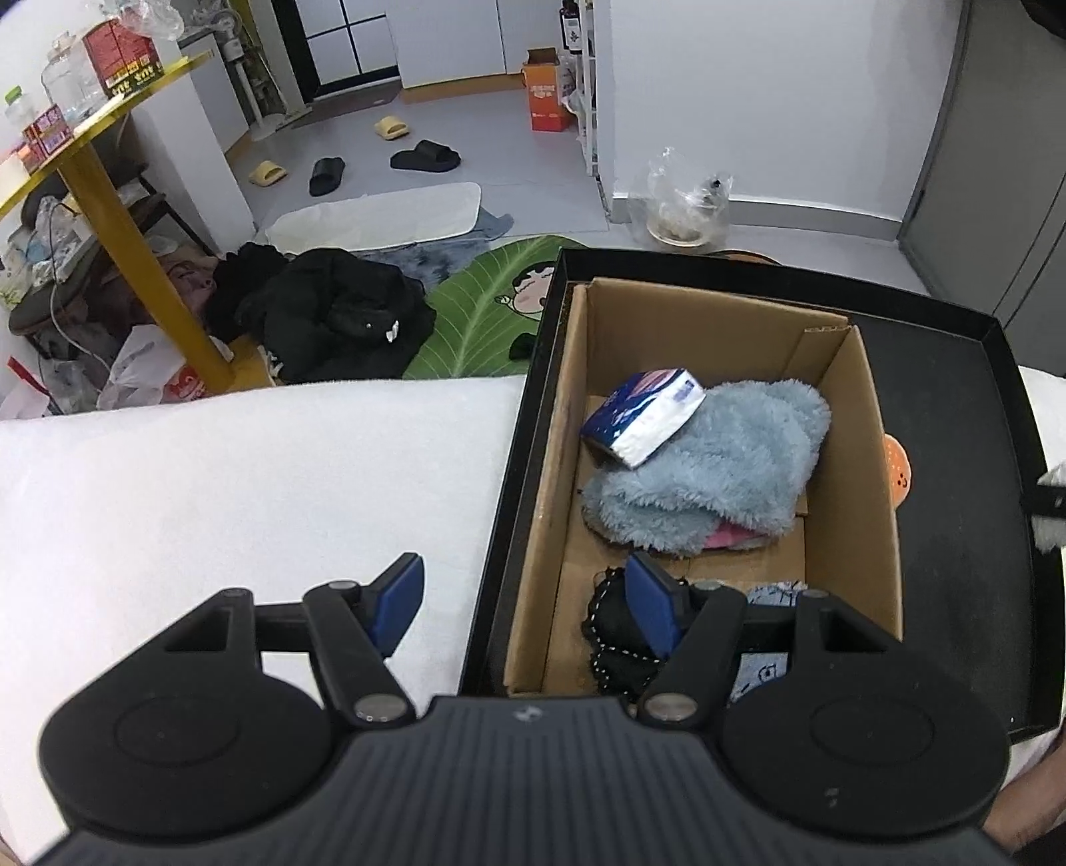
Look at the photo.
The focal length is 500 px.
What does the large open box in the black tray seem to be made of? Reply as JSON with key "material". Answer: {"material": "cardboard"}
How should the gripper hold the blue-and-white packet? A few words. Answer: Gently, without squashing it
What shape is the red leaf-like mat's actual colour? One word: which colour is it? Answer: Green
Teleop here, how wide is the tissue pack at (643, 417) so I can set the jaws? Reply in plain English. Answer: The tissue pack at (643, 417) measures 5.5 cm across.
